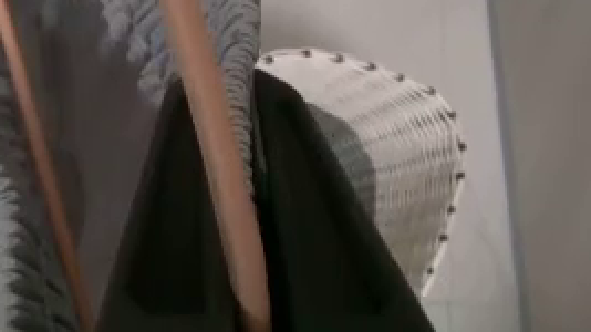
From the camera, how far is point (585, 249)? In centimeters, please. 130.9cm.
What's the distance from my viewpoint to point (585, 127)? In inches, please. 52.0in.
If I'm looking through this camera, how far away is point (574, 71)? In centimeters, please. 133.9cm.
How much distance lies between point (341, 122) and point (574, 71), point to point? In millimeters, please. 594mm.
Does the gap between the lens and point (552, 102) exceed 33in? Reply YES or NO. YES.
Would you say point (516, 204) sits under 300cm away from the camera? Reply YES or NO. YES.
